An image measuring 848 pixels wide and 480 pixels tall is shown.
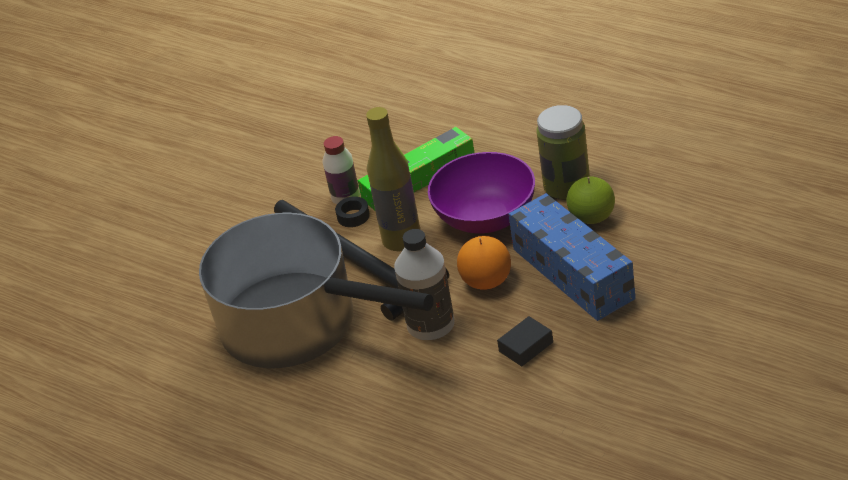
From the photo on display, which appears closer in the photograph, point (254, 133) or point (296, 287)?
point (296, 287)

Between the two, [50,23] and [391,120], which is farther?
[50,23]

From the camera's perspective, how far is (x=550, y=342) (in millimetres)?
2257

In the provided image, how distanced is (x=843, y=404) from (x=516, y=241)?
53.2 centimetres

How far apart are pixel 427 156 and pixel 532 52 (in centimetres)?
35.1

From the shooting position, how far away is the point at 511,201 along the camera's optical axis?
249.1 cm

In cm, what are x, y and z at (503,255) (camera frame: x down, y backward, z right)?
(2.2, -232.6, 11.1)

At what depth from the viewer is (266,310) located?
2.226 m

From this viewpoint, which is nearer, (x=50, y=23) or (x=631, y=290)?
(x=631, y=290)

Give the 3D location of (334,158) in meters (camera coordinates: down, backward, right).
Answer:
(-0.122, -2.500, -0.134)

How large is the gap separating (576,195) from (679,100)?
13.06 inches

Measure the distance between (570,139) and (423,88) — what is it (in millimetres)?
416

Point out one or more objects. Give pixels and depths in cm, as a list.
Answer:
- box (572, 256): 228.2 cm

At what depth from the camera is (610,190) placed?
2408mm

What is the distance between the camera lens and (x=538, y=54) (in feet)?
9.118

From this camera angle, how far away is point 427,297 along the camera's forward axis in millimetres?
2155

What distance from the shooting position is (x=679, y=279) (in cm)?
232.0

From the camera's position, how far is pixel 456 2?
2.935m
